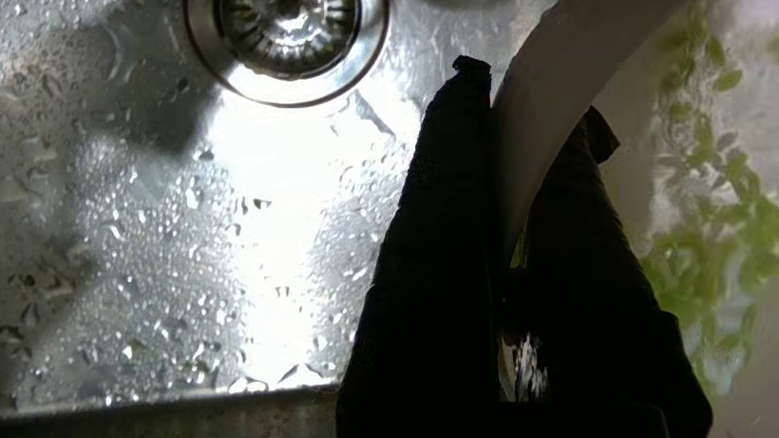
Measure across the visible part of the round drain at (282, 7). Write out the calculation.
Real span ≈ 12.0 cm
Endpoints: (186, 7), (386, 7)
Span in the image = 386 - 186 = 200 px
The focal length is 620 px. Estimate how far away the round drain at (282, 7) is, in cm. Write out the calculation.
Depth = focal length · real span / span in the image = 620 · 12.0 / 200 = 37.2 cm
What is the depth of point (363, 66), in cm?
40.3
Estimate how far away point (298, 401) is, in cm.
45.4
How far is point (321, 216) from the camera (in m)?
0.426
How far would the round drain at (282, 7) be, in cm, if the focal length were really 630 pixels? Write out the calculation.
Depth = focal length · real span / span in the image = 630 · 12.0 / 200 = 37.8 cm
